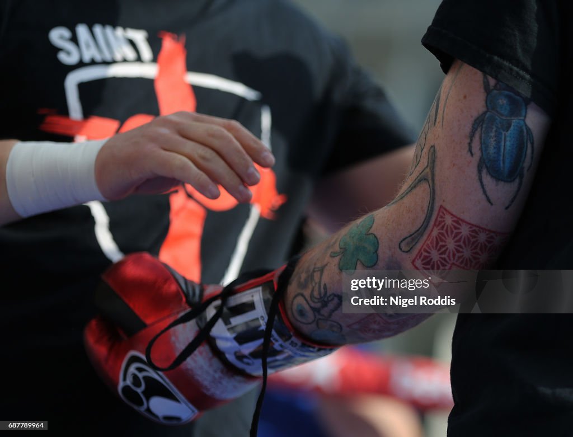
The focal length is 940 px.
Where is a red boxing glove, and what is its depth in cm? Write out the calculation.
Pixel: (187, 337)
Edge pixels: (84, 336), (332, 347)
Apparent span = sqrt((332 - 84)^2 + (347 - 336)^2) = 248 px
True span: about 26.7 cm
Distance = focal length * true span / apparent span = 940 * 26.7 / 248 = 101.2 cm
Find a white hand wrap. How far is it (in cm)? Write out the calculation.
Pixel: (51, 175)
Edge pixels: (6, 186), (94, 166)
Apparent span = sqrt((94 - 6)^2 + (186 - 166)^2) = 90 px
True span: about 9.7 cm
Distance = focal length * true span / apparent span = 940 * 9.7 / 90 = 101.3 cm
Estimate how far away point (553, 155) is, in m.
0.794
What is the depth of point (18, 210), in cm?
103.5
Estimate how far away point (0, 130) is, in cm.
114.6
